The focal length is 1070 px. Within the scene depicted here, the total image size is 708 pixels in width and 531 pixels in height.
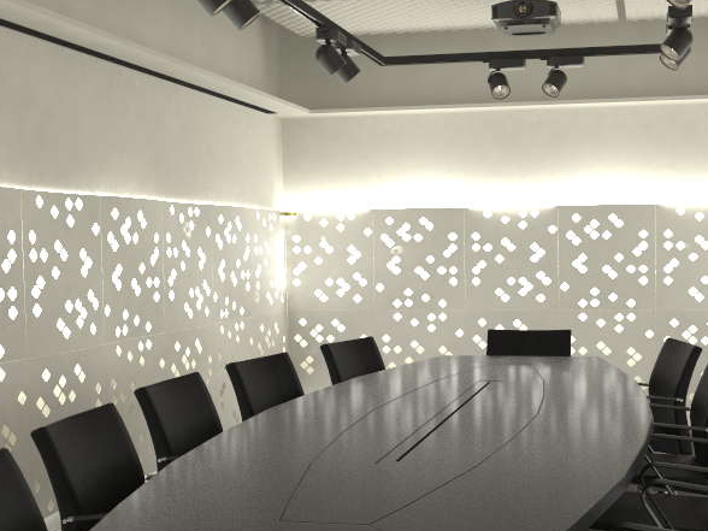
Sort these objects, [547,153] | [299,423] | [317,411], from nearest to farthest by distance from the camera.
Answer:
[299,423], [317,411], [547,153]

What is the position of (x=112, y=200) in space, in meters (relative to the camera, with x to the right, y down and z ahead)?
(-1.07, -0.29, 4.87)

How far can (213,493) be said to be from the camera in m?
2.29

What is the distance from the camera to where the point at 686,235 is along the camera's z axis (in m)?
6.38

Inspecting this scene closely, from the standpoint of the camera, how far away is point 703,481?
138 inches

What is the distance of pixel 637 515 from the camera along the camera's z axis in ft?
9.85

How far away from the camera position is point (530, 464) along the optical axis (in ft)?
8.16

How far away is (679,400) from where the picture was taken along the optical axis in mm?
4174

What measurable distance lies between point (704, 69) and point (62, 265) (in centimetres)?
406

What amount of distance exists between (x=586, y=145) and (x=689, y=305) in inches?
46.9

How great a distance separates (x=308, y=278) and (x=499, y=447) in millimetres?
4394

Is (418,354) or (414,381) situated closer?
(414,381)

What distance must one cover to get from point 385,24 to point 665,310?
95.1 inches

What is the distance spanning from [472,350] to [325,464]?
4.28m

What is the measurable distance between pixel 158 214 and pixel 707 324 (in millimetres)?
3310

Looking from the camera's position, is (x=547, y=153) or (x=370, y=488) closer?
(x=370, y=488)

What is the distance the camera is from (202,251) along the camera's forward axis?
229 inches

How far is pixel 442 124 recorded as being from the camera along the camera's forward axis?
22.7ft

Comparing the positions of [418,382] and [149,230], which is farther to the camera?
[149,230]

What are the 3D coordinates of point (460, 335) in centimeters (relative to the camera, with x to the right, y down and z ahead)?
(69, 45, 692)

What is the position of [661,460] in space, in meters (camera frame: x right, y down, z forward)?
(1.11, 0.71, 3.76)

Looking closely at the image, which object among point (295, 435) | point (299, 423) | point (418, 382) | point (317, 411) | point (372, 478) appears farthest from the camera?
point (418, 382)

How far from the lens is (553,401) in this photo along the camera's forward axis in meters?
3.47
